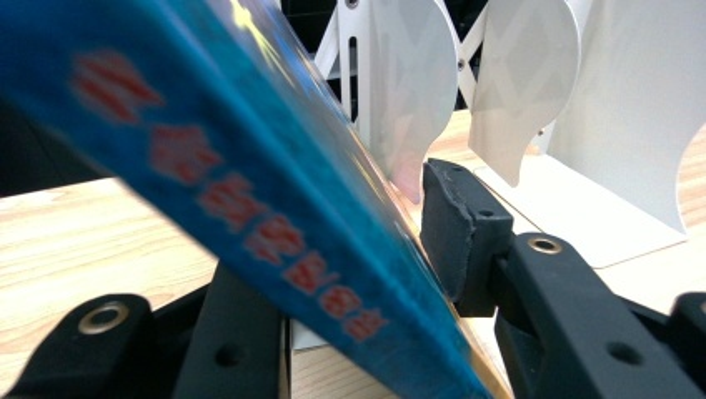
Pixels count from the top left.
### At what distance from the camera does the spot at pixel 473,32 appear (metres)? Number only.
0.286

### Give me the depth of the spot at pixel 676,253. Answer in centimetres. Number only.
24.3

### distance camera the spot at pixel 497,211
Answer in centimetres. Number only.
8.5

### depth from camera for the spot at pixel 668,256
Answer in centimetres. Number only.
24.0

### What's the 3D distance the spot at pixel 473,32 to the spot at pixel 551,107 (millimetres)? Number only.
92

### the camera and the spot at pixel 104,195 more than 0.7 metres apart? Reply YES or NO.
NO.

